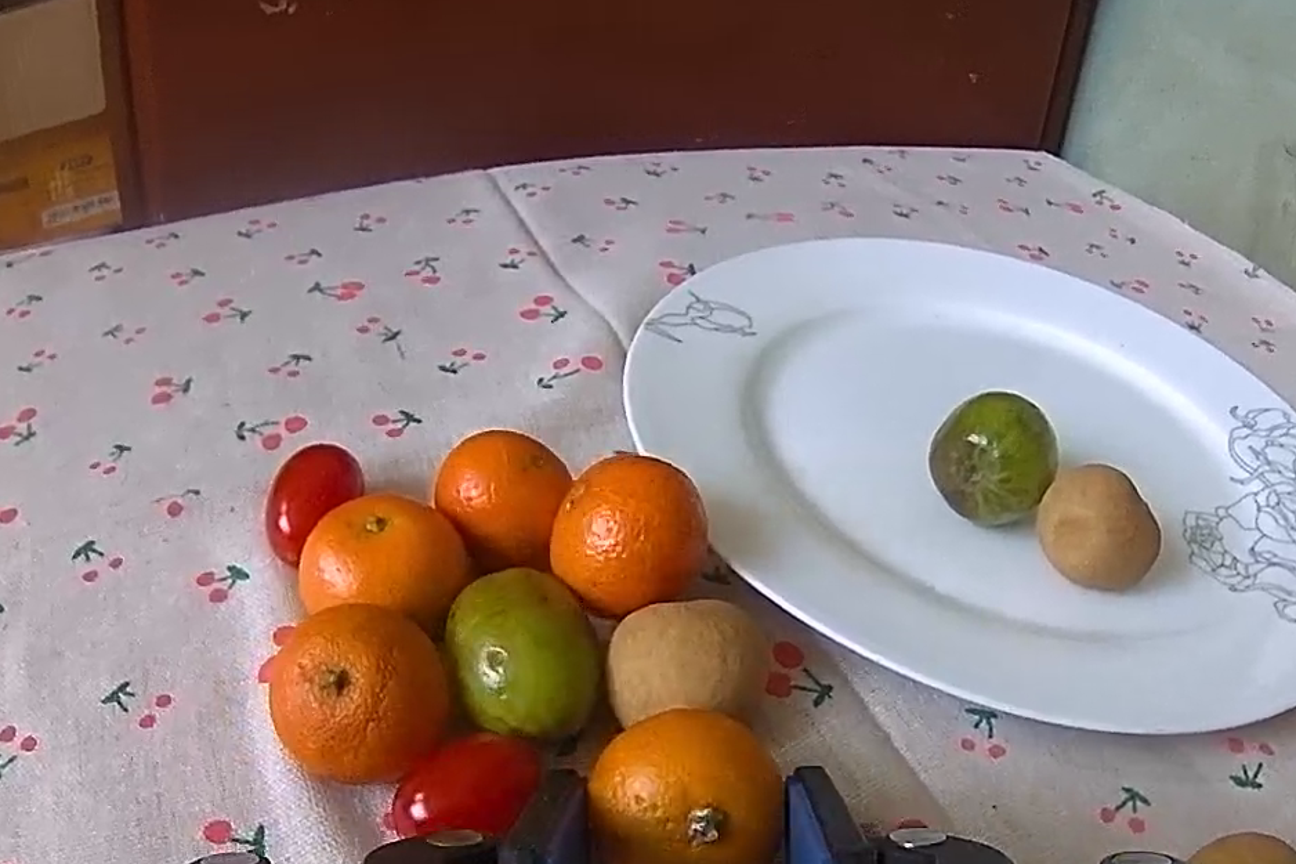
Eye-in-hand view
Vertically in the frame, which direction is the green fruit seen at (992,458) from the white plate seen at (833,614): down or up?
up
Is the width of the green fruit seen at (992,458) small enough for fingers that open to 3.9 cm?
Yes.
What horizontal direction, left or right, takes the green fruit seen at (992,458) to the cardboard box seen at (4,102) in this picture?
left
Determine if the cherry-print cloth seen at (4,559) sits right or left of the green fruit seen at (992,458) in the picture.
left
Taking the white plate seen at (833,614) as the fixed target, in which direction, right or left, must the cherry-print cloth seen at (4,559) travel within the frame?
right
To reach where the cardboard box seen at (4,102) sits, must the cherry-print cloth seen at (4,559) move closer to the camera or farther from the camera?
farther
